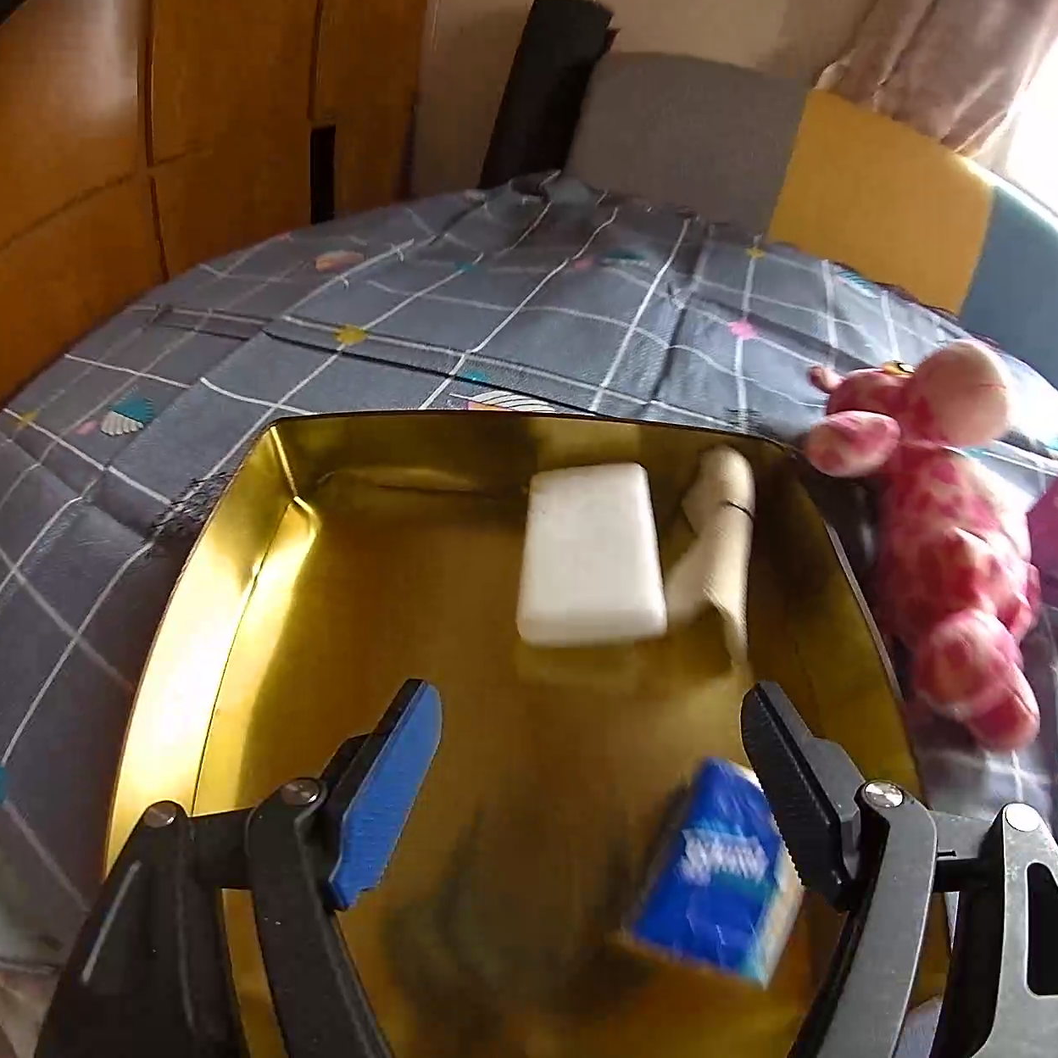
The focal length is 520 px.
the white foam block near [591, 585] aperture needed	0.057 m.
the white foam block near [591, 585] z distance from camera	0.207 m.
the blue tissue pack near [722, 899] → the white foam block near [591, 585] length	0.128 m.
